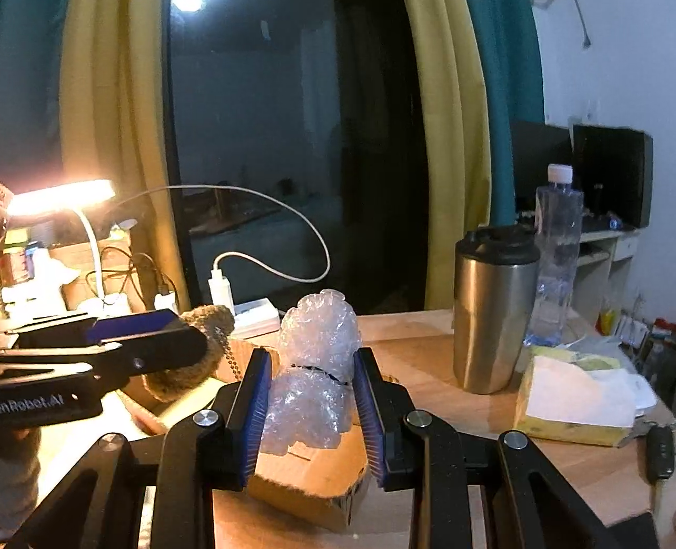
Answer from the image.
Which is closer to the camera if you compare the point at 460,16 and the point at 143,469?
the point at 143,469
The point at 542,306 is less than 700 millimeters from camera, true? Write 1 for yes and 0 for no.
1
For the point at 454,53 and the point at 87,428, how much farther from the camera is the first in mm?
417 millimeters
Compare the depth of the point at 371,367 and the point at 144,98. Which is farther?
the point at 144,98
